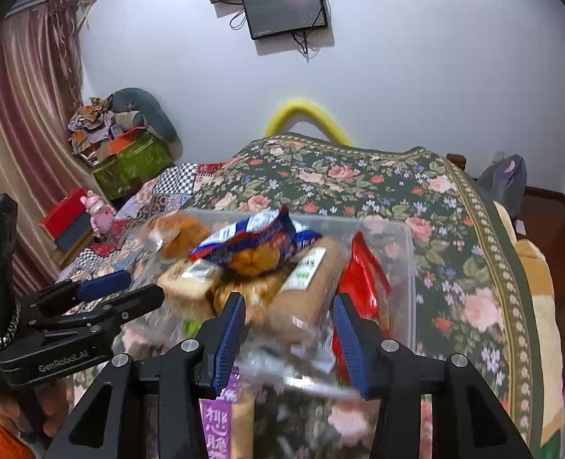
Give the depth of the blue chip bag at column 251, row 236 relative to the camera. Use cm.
17.7 centimeters.
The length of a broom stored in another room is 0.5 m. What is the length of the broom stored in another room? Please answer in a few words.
0.5 m
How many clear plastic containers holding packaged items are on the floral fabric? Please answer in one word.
One
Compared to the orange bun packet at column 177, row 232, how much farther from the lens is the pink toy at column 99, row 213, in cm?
60.4 centimeters.
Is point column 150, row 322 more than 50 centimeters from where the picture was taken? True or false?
False.
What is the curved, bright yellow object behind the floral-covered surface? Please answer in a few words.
A yellow arch-shaped object
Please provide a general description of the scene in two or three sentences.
A clear plastic container holding several packaged items rests on a surface covered with a dark floral fabric. Black gripper parts extend into view from the bottom and the left. Behind the surface are a pale wall, a curtain and a pile of assorted items.
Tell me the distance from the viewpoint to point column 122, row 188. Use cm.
133.3 centimeters.
